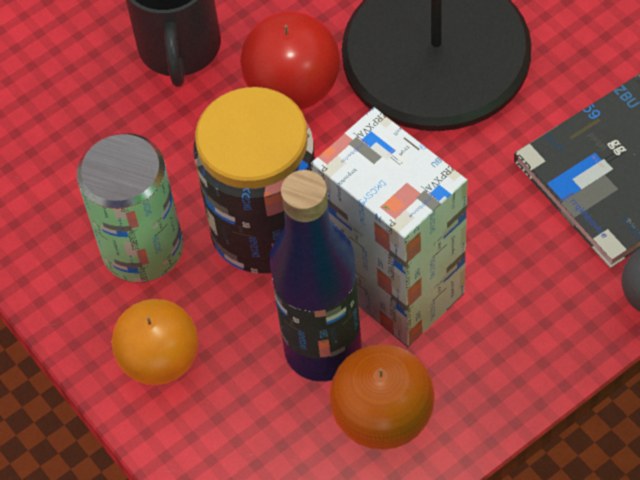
How much distance separates the camera from the jar at <249, 170> (m)? Number only.
Answer: 1.33
Give the 3D distance separating the mug at <175, 35> and the jar at <249, 170>. Use m. Number only.
Answer: 0.20
Guess how far the mug at <175, 35> is from the lens. Use m. Number only.
Answer: 1.48
The surface at <224, 42> — depth (m)? Number only.
Answer: 1.57
how far away is the box at <398, 223> from the camera in this shot
Use m. Number only.
Answer: 1.27
What depth would a depth sensor at the camera report for the can at <131, 206> (m)? Number only.
Answer: 1.35
camera to the surface at <253, 37> distance pls
Use m. Number only.
Answer: 1.49
